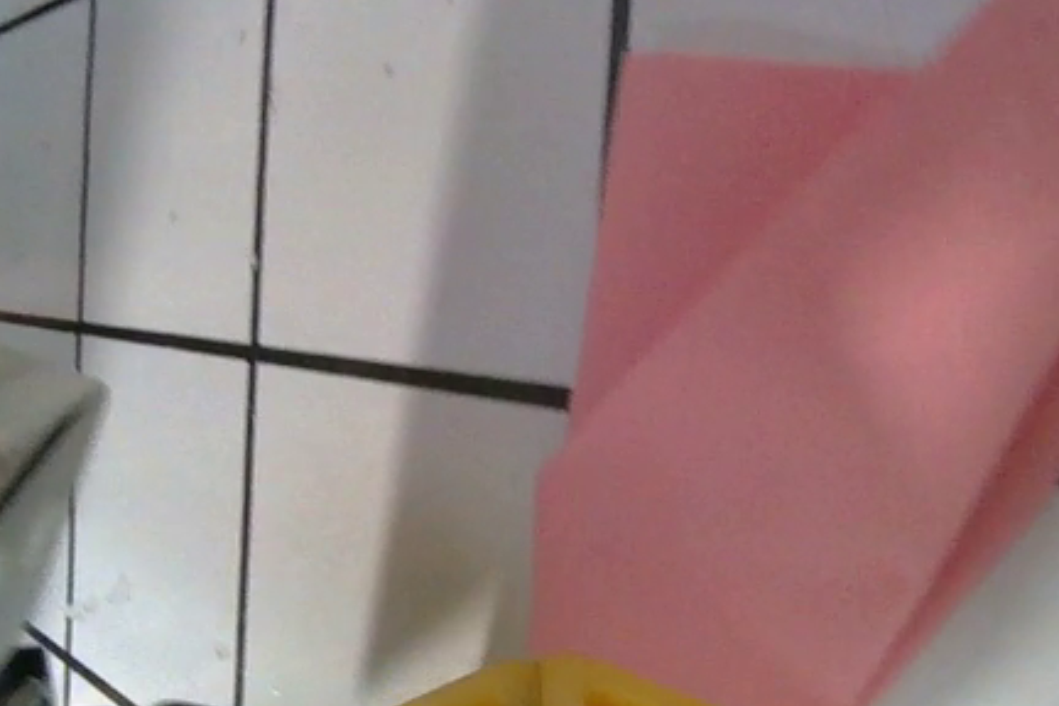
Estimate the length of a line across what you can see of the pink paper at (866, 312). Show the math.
Physical span ≈ 4.0 cm
Edges: (744, 246), (1028, 401)
Apparent span = √((1028 − 744)² + (401 − 246)²) = 324 px
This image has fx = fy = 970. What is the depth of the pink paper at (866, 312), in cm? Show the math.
Depth = focal length × physical span / apparent span = 970 × 4.0 / 324 = 12.0 cm
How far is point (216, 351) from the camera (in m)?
0.228
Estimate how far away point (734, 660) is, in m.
0.129
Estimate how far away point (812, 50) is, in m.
0.122
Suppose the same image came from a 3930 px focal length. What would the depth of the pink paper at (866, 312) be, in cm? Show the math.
Depth = focal length × physical span / apparent span = 3930 × 4.0 / 324 = 48.5 cm
